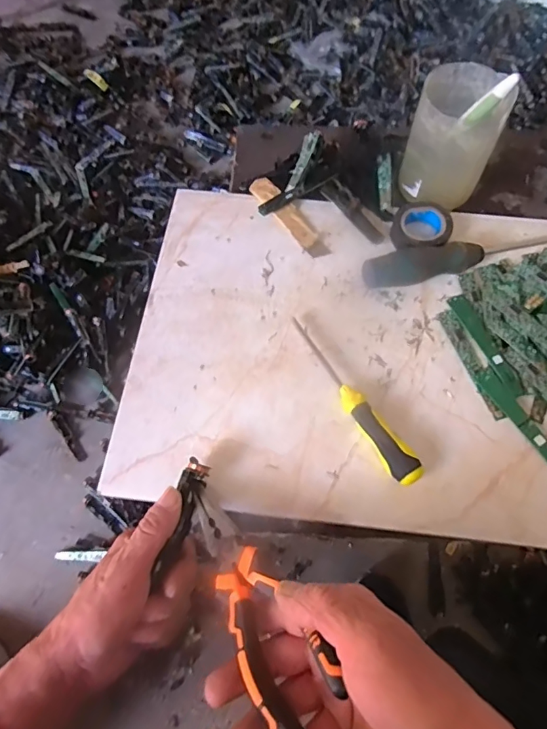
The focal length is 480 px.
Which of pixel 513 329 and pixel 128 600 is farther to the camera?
pixel 513 329

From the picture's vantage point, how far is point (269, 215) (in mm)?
443

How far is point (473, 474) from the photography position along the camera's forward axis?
0.358 metres

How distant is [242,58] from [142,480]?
3.646 feet

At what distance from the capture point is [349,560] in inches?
29.42

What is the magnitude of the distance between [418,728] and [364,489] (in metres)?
0.158

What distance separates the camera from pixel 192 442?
363 mm

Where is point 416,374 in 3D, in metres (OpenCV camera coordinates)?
(0.115, 0.008, 0.387)

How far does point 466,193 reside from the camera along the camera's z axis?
1.473 feet

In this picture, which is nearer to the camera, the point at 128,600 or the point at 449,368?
the point at 128,600

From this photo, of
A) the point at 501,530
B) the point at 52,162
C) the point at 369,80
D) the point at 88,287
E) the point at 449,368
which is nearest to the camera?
the point at 501,530

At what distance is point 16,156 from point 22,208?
158mm

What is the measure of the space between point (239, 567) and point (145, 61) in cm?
120.6

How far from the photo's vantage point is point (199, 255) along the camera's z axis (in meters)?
0.431

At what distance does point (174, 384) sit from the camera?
38.0 centimetres

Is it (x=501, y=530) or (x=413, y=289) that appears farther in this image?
(x=413, y=289)

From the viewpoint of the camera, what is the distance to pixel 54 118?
1.065 metres

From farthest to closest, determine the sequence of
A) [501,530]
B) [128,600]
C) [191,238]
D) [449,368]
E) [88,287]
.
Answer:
[88,287] → [191,238] → [449,368] → [501,530] → [128,600]

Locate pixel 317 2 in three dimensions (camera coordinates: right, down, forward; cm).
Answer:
(10.7, -88.7, 118.9)

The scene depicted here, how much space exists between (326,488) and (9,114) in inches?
44.47

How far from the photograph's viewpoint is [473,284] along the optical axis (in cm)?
41.8

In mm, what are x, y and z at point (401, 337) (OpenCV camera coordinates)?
(106, -22, 400)

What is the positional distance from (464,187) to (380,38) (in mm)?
914
